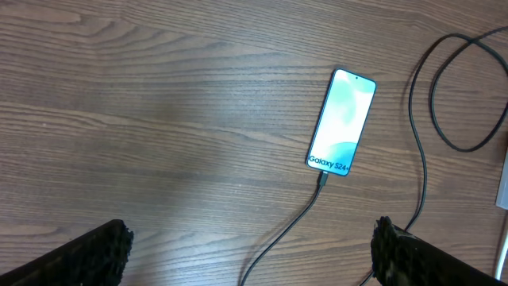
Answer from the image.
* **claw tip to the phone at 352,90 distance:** 36 cm
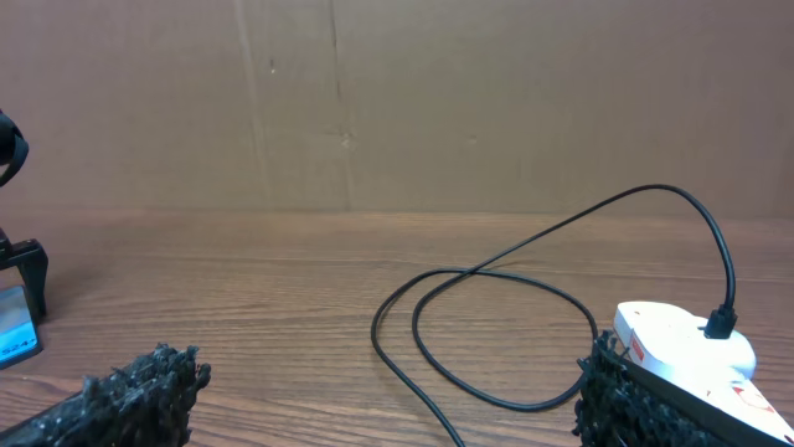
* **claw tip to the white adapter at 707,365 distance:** 27 cm
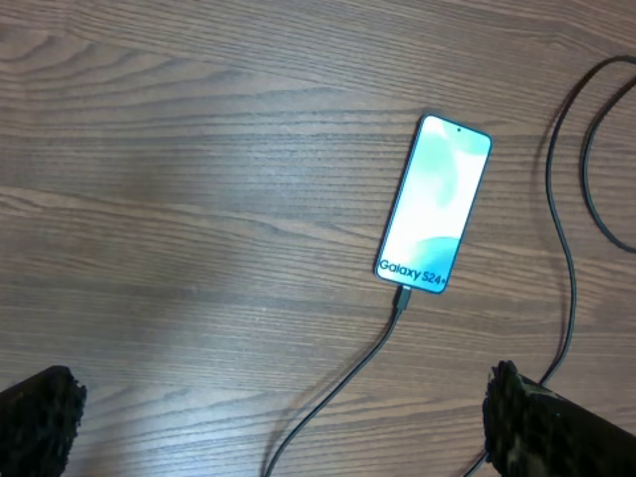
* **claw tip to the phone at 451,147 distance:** 36 cm
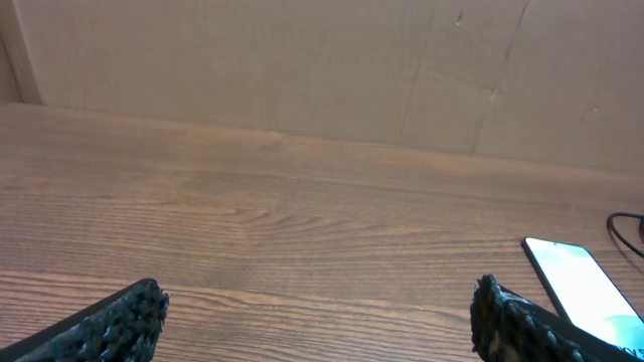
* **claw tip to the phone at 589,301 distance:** 36 cm
